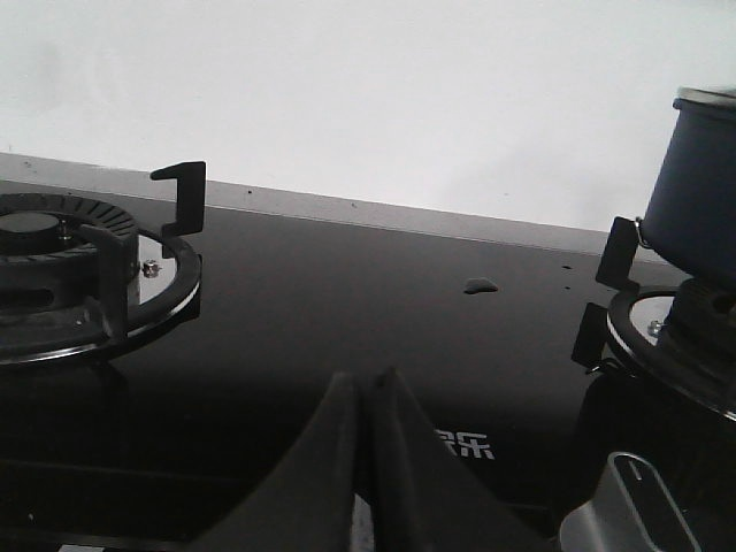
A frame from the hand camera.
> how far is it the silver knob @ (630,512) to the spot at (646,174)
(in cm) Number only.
48.2
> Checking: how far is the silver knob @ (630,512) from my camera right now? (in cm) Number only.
16.4
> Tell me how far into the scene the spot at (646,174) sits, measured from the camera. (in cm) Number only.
57.3
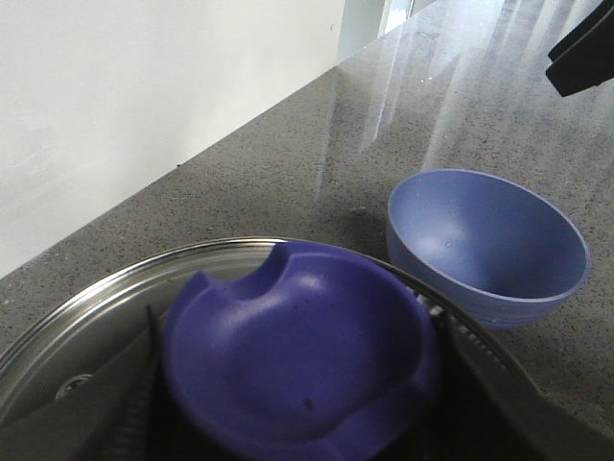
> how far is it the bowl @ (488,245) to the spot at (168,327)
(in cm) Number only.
36.7
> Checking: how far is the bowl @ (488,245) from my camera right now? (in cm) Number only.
41.6
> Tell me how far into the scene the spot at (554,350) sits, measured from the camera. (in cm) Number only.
35.5
